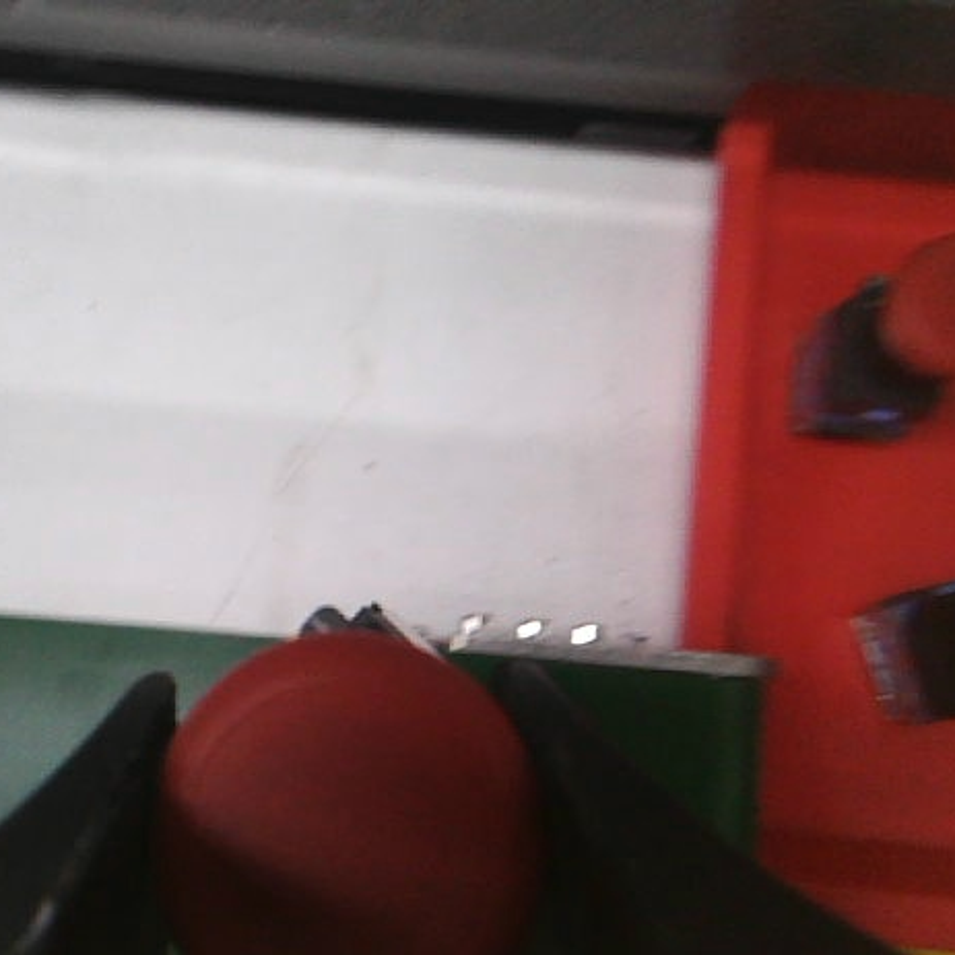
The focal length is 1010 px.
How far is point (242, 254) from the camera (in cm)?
34.6
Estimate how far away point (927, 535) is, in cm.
31.5
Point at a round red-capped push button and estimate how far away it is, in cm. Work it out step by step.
Position in the image: (941, 314)
Endpoints: (939, 238), (939, 376)
Span in pixels = 376 - 238 = 138 px
Actual span: about 3.5 cm
Distance from the camera = focal length * actual span / span in pixels = 1010 * 3.5 / 138 = 25.6 cm
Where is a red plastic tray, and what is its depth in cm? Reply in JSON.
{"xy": [813, 527], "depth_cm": 31.7}
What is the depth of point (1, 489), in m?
0.329
